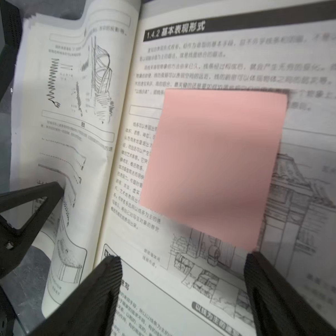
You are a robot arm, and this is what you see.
Give the depth of the point at (135, 84) relative to the camera. [inches] 6 inches.
Which is closer to where the photo was taken from, the point at (271, 23) or the point at (29, 103)? The point at (271, 23).
Let me know the depth of the pink sticky note located at (215, 166). [inches] 4 inches.
how far the point at (271, 23) from the pink sticky note located at (215, 166)
[inches] 3 inches.
